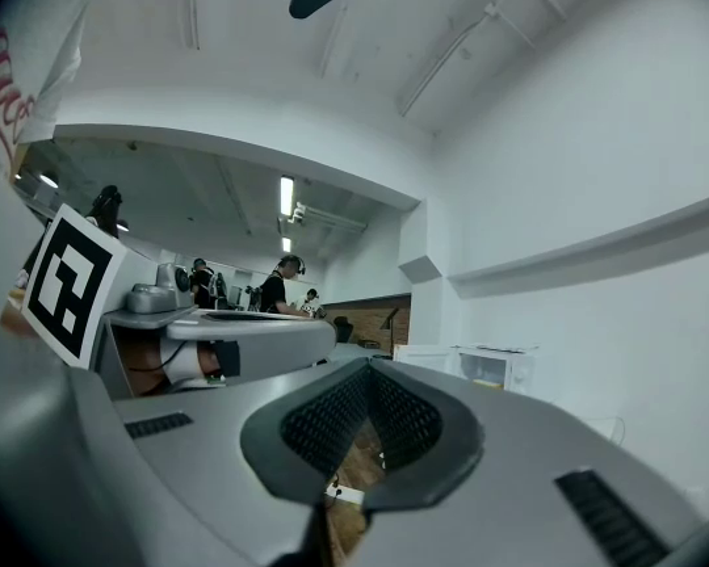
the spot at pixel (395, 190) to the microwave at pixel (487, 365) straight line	1.41 m
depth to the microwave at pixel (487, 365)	0.99 m
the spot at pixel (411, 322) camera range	1.67 m
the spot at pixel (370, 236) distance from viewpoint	3.34 m
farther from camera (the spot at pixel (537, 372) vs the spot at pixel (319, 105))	the spot at pixel (319, 105)
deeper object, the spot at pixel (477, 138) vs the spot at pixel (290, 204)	the spot at pixel (290, 204)
